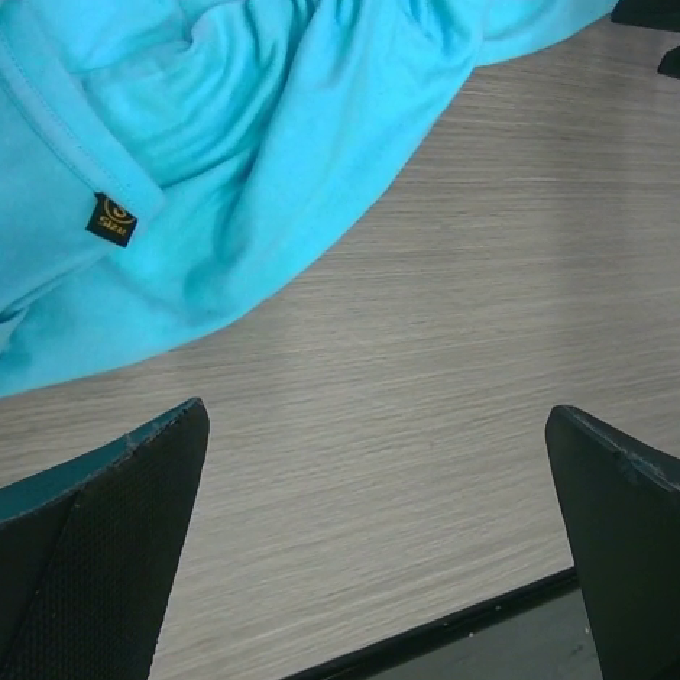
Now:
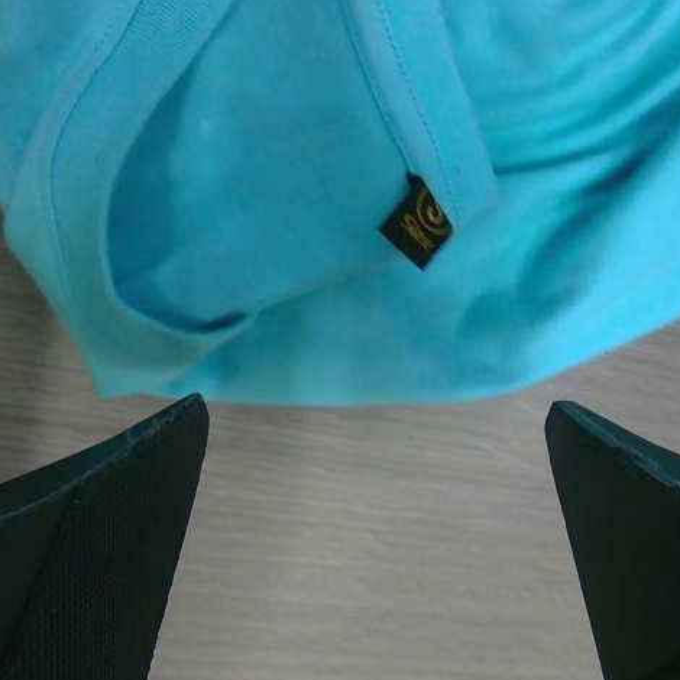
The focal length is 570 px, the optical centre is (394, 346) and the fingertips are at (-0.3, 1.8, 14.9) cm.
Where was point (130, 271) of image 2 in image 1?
out of view
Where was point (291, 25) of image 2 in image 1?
out of view
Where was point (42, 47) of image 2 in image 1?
out of view
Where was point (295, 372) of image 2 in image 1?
[73, 346]
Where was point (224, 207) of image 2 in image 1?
out of view
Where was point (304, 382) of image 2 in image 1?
[83, 352]
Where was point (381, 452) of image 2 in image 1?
[164, 396]
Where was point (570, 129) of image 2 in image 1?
[206, 148]
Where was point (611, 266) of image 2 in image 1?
[261, 221]
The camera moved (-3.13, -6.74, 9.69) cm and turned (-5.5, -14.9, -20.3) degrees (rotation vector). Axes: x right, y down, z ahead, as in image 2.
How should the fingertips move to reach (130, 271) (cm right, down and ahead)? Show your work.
Match in image 1: out of view, so can't triangulate
Depth: about 14.6 cm
Right of the camera = (x - centre x) * depth / focal length = (130 - 394) * 14.6 / 570 = -6.8 cm
Down from the camera = (y - centre y) * depth / focal length = (271 - 346) * 14.6 / 570 = -1.9 cm
From the fingertips = (right, down, depth) - fingertips = (-6.8, -1.9, 14.6) - (-0.3, 1.8, 14.9) = (-6.5, -3.7, -0.3) cm
Between the fingers? no
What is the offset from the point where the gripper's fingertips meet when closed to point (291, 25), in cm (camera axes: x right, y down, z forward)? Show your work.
Match in image 1: out of view, so can't triangulate
Depth: about 13.8 cm
Right of the camera = (x - centre x) * depth / focal length = (291 - 394) * 13.8 / 570 = -2.5 cm
Down from the camera = (y - centre y) * depth / focal length = (25 - 346) * 13.8 / 570 = -7.8 cm
From the fingertips = (right, down, depth) - fingertips = (-2.5, -7.8, 13.8) - (-0.3, 1.8, 14.9) = (-2.2, -9.6, -1.1) cm
Between the fingers? no
